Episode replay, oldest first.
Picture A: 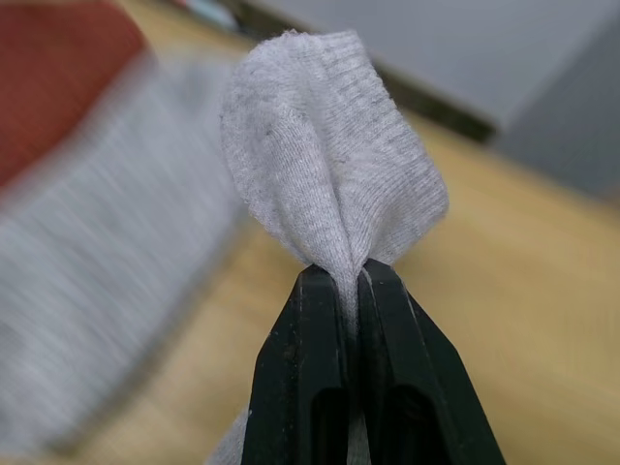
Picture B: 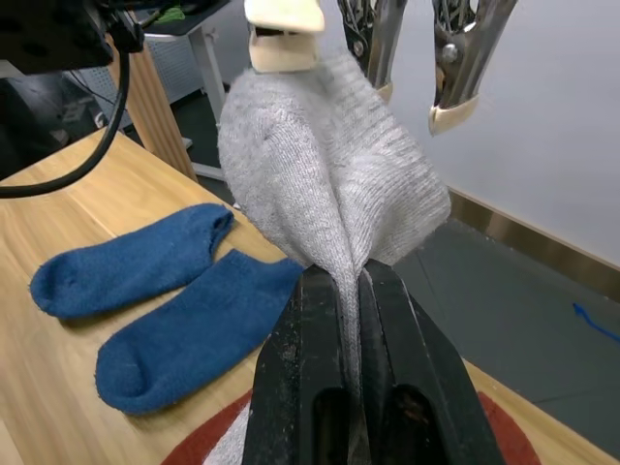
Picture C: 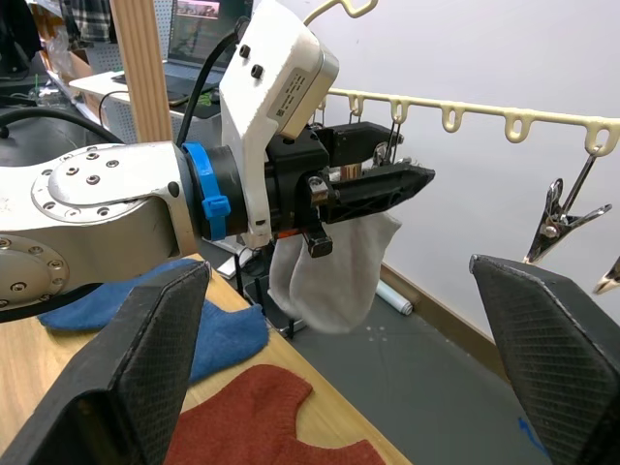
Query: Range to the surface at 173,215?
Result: Somewhere near 17.1 cm.
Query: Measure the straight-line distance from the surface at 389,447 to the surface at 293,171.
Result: The distance is about 24.8 cm.
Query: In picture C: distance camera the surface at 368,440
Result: Looks like 30.7 cm.
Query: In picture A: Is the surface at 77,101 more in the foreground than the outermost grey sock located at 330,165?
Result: No
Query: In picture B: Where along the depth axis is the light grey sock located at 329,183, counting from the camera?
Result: Maybe 9.8 cm.
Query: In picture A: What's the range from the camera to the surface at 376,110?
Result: Estimated at 11.5 cm.
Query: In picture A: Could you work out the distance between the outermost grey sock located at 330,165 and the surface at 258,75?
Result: My estimate is 3.5 cm.
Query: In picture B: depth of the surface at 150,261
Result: 33.2 cm from the camera.
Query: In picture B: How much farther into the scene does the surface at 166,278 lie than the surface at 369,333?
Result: Something like 25.1 cm.
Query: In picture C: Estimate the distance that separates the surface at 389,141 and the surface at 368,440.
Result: Looks like 24.1 cm.
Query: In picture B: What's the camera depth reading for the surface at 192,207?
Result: Close to 36.9 cm.
